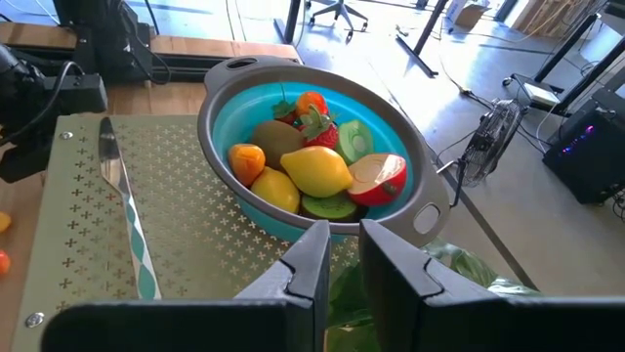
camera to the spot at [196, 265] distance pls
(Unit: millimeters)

About 244 millimeters.

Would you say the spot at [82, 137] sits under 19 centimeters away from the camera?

No.

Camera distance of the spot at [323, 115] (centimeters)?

About 29.4 centimeters.

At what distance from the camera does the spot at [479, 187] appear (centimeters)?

About 208.2 centimeters.

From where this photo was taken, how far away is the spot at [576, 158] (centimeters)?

About 235.3 centimeters.

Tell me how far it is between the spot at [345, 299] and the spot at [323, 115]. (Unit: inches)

About 6.3 inches.

